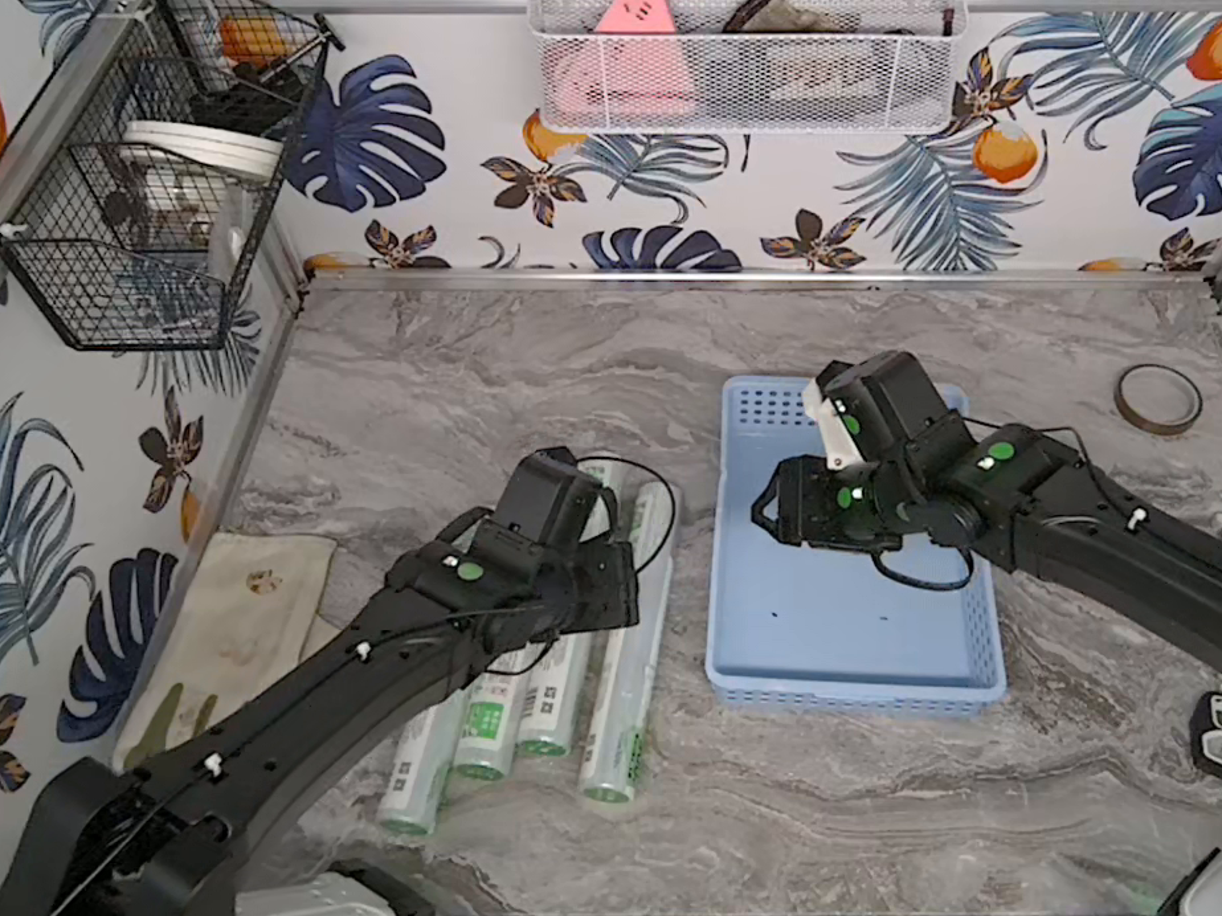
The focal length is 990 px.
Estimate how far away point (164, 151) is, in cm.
79.3
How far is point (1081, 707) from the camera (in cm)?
90.1
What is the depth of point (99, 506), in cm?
87.2
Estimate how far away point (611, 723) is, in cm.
85.2
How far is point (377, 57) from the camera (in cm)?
103.8
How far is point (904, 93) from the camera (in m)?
0.905
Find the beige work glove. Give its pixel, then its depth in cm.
(249, 598), 96.6 cm
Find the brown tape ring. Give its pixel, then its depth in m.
(1141, 420), 1.102 m
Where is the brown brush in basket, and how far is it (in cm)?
(763, 11), 92.3 cm
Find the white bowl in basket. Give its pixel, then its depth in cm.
(233, 148), 81.6 cm
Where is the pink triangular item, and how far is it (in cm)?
(641, 3), 90.0 cm
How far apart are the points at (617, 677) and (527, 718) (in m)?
0.084
